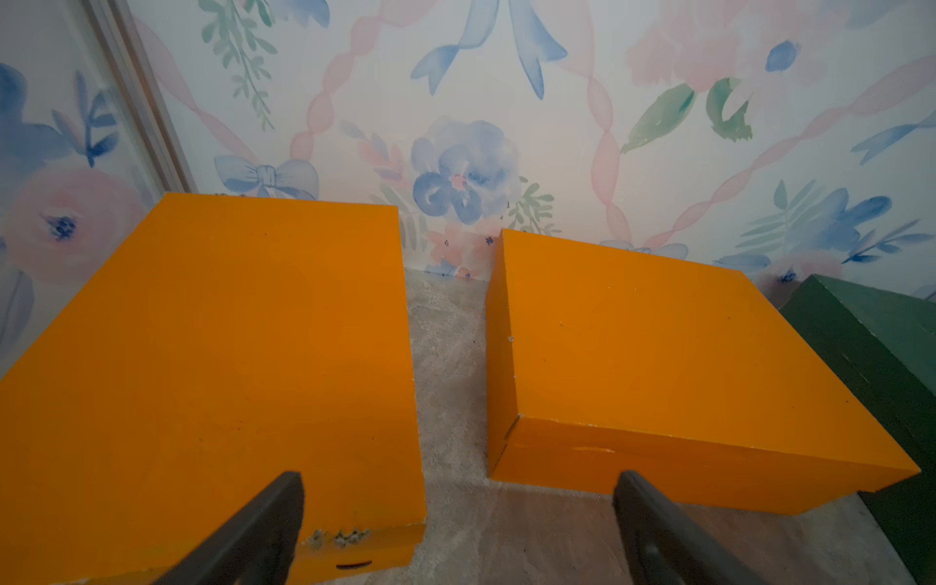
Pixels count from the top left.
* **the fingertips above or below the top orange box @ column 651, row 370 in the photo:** below
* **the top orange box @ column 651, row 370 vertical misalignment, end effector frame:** down by 10 cm
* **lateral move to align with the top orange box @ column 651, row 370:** right by 17 cm
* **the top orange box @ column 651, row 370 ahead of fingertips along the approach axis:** 17 cm
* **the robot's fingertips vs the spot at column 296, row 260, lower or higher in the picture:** lower
